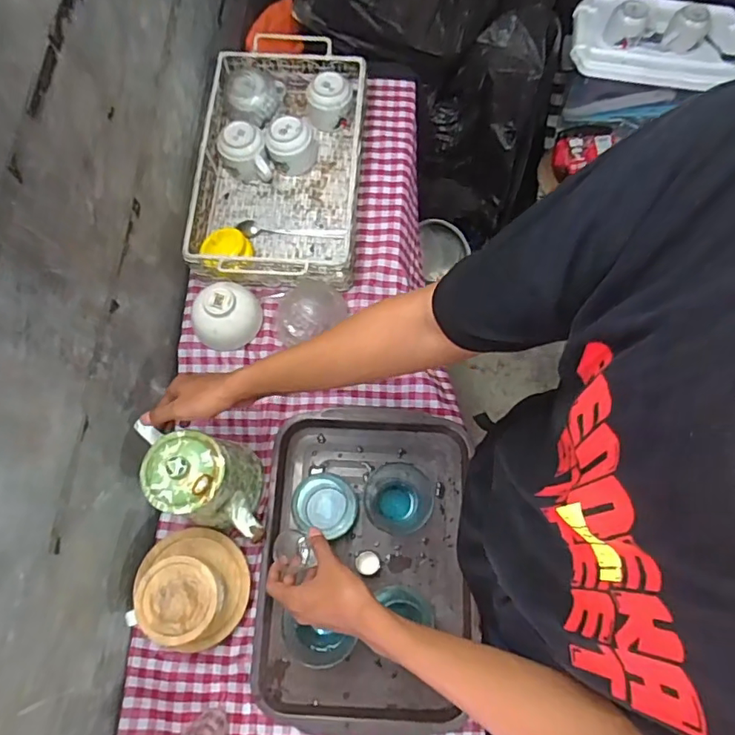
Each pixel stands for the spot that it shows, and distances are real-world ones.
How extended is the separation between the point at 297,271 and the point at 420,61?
21.37 inches

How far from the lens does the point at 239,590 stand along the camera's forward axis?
70.8 cm

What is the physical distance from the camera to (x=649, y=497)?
0.25 m

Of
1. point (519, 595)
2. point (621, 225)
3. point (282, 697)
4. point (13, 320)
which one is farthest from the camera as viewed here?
point (282, 697)

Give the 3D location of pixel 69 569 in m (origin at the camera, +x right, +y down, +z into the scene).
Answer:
(-0.332, 0.225, 0.571)

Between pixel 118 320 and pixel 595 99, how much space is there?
128.6cm

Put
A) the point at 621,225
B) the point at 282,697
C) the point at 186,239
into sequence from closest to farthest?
1. the point at 621,225
2. the point at 282,697
3. the point at 186,239

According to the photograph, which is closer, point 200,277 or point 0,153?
point 0,153

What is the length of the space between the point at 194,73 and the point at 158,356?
1.610ft

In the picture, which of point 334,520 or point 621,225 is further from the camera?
point 334,520

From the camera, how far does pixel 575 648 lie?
339mm

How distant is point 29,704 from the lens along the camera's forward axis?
50.8 centimetres

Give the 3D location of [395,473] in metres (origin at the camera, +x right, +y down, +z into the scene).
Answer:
(0.041, 0.158, 0.769)

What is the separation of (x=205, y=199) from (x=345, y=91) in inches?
12.32

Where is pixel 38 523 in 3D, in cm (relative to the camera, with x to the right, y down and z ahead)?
(-32.9, 15.6, 51.3)

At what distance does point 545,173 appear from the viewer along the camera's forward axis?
4.538 ft

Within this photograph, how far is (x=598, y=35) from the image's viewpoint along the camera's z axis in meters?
1.25

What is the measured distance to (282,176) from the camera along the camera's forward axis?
3.018ft

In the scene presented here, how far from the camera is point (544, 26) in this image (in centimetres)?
108.0

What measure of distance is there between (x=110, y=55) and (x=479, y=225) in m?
1.19

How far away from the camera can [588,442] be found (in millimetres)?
321

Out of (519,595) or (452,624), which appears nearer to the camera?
(519,595)

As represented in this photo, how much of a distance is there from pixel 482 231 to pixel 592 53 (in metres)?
0.52
